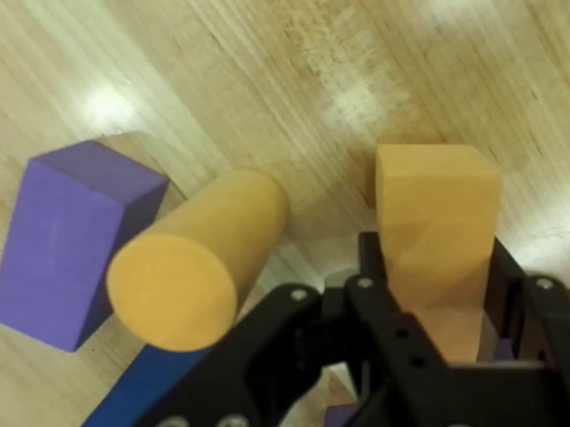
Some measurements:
Q1. Determine whether the upright orange cylinder or the blue block is closer to the camera.
A1. the upright orange cylinder

Q2. How broad is the upright orange cylinder?
A2. 37 mm

Q3. What distance is the orange arch from the camera at?
A3. 138 mm

